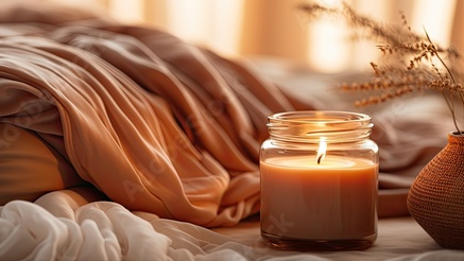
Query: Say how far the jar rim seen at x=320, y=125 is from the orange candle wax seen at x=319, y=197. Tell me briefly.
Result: Close to 2.0 inches.
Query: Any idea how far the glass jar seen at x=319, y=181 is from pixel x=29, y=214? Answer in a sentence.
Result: I'd say 8.1 inches.
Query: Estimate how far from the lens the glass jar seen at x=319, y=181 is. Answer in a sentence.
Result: I'd say 34.0 inches.
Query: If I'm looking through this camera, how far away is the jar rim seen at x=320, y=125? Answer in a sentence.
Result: It's roughly 34.5 inches from the lens.
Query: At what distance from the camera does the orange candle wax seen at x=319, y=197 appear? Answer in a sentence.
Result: It's 34.1 inches away.
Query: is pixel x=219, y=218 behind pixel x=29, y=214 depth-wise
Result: Yes
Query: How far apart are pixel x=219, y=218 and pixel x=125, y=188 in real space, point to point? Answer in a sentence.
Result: That's roughly 3.7 inches.
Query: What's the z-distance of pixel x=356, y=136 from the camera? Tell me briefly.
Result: 34.9 inches from the camera.
